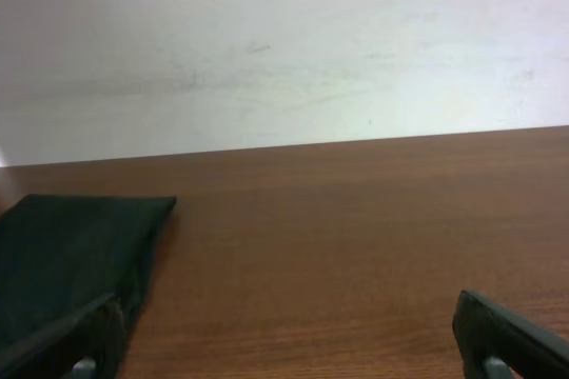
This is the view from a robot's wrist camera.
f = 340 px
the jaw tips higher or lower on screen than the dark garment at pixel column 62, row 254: lower
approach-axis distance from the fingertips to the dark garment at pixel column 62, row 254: 0.224 meters
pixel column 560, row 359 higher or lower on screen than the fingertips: lower
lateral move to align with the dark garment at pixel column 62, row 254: left by 0.245 meters
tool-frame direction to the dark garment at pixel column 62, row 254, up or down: down
